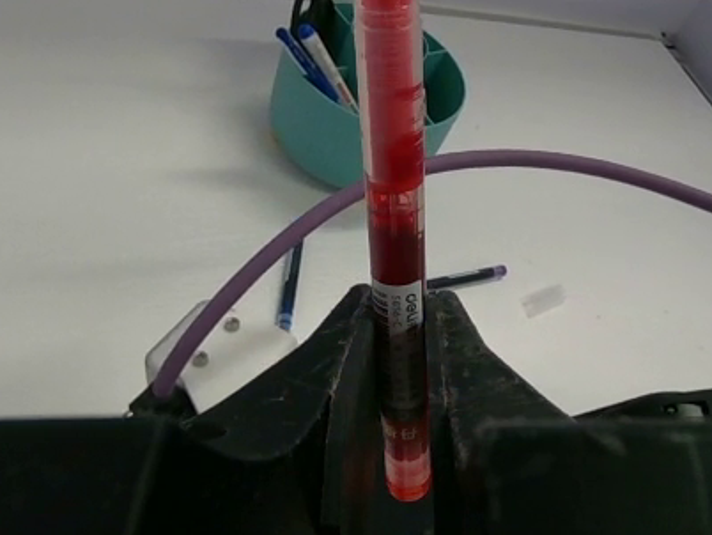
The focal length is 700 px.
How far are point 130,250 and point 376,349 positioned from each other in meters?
0.39

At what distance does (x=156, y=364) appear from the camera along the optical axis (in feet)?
0.87

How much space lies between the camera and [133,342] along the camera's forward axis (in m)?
0.45

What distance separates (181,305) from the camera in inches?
18.46

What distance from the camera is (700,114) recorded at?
0.85 m

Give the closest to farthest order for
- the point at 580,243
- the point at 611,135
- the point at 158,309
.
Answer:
1. the point at 158,309
2. the point at 580,243
3. the point at 611,135

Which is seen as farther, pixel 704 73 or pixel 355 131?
pixel 704 73

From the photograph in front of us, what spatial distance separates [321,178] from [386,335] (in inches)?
17.04

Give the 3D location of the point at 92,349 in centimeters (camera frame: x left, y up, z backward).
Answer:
(15.5, -4.8, -43.4)

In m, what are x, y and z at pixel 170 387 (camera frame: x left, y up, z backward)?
(0.065, -0.042, -0.257)

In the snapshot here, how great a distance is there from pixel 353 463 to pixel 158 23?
0.60 m

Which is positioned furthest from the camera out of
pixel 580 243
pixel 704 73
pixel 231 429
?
pixel 704 73

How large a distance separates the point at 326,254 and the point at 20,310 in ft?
0.67

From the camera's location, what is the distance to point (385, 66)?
9.5 centimetres

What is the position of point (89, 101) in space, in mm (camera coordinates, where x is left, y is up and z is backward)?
(202, 127, -543)

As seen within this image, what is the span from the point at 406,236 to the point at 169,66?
1.753ft

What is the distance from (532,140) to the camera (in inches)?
27.44

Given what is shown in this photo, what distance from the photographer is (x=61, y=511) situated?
1.33 inches

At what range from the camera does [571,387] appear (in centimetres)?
52.7

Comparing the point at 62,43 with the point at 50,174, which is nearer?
the point at 50,174

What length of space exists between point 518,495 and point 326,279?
1.594ft

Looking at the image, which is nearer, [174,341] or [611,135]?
[174,341]

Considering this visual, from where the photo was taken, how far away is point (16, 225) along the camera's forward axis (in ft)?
1.53
